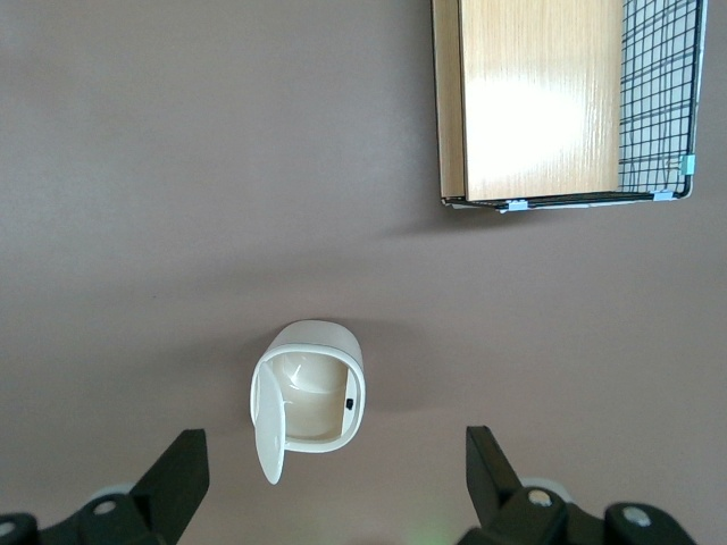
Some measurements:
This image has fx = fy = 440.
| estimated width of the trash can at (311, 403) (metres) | 0.135 |
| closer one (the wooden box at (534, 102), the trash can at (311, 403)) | wooden box |
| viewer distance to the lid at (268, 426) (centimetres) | 49.9 |
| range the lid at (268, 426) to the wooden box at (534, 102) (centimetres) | 45.3 |
